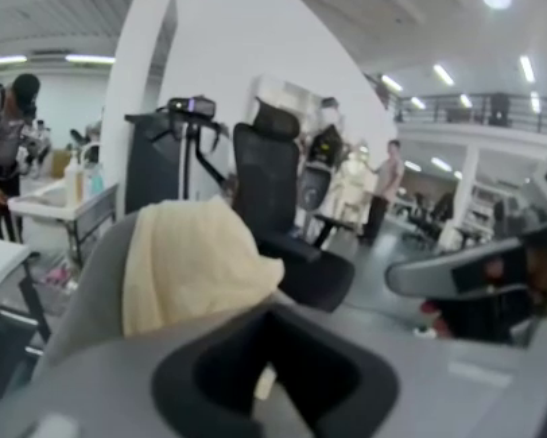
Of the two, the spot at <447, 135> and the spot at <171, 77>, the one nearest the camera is the spot at <171, 77>.
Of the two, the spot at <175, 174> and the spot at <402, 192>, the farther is the spot at <402, 192>.
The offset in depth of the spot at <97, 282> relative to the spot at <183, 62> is -5.3 ft.
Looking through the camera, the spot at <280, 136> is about 3.2 ft away.
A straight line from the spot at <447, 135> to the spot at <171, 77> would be 19.6 ft long.
